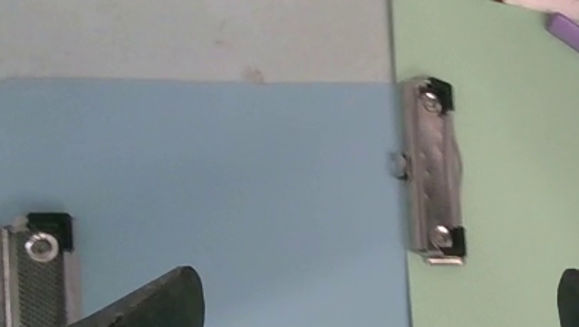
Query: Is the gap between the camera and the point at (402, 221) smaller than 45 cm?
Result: yes
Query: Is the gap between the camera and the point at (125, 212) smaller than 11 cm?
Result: no
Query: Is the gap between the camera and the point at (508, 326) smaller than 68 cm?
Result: yes
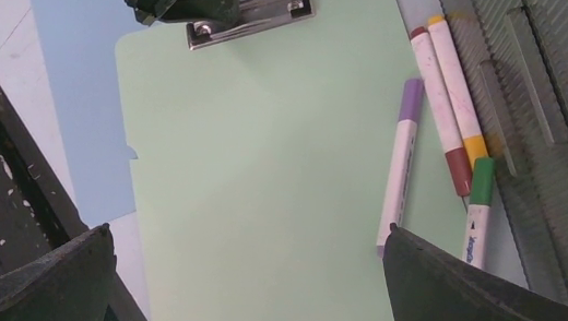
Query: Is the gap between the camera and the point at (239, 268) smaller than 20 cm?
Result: no
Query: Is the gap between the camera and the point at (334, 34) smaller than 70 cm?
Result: yes
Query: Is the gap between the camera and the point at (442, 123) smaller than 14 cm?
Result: no
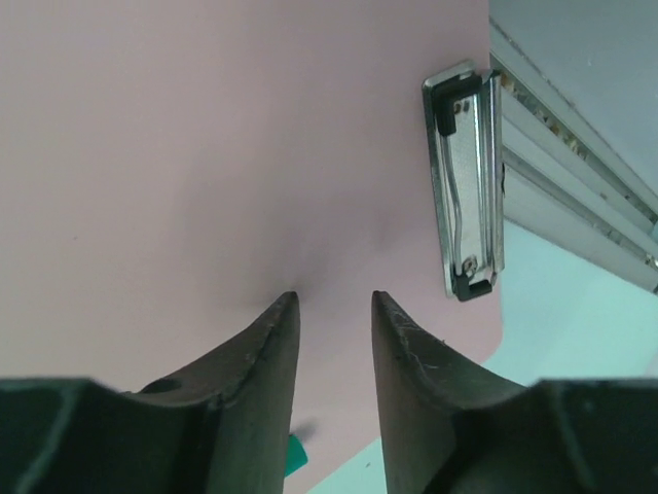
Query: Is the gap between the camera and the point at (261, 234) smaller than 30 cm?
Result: yes
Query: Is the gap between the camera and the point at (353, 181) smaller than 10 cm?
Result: no
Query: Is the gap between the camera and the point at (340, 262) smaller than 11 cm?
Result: no
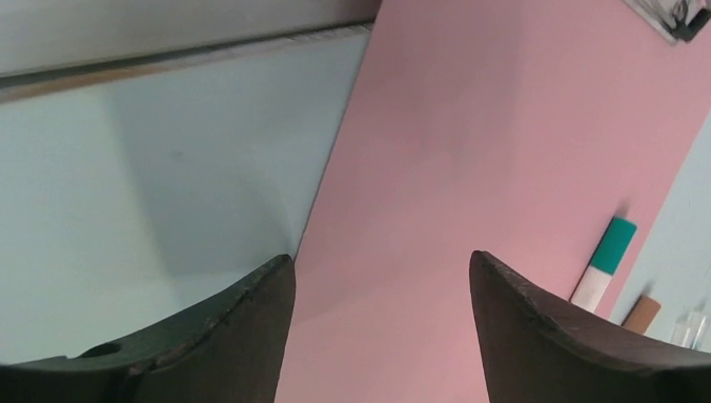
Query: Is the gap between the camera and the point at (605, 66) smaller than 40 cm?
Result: yes
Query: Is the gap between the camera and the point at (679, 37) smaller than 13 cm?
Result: no
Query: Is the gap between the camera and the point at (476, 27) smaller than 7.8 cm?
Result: no
